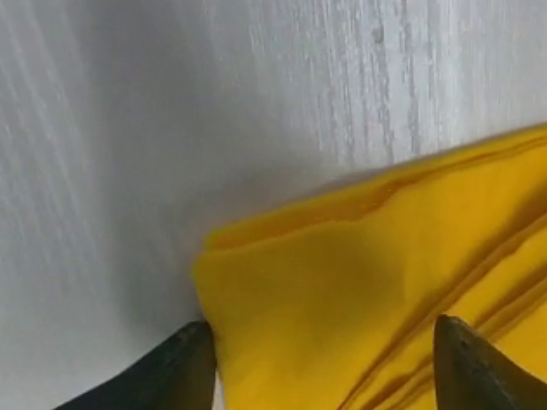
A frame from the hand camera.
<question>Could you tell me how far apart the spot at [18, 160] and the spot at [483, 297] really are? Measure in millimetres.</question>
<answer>Approximately 103 millimetres</answer>
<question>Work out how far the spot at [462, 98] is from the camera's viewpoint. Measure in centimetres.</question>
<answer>Approximately 13.8 centimetres</answer>
